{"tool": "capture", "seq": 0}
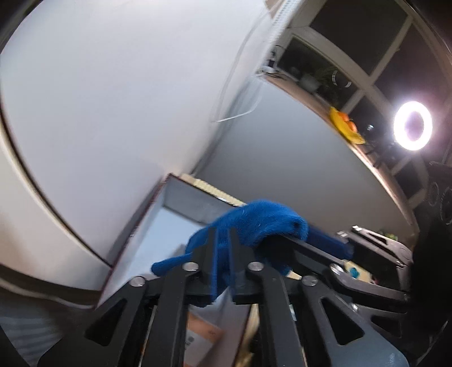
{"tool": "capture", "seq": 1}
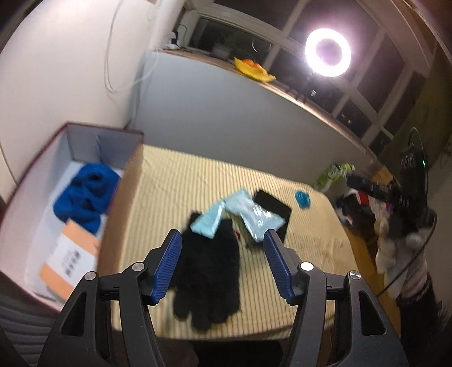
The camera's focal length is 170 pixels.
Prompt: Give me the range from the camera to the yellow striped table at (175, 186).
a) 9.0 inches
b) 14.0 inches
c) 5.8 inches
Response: b

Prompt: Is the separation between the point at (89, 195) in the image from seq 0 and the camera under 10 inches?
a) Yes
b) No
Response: a

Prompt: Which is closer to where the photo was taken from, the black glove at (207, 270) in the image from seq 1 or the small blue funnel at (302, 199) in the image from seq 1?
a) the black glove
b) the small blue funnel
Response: a

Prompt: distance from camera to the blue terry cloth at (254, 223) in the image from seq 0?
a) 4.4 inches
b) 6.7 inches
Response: a

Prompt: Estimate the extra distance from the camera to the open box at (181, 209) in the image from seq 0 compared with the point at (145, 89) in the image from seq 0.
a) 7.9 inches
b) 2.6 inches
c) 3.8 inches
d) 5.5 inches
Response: a

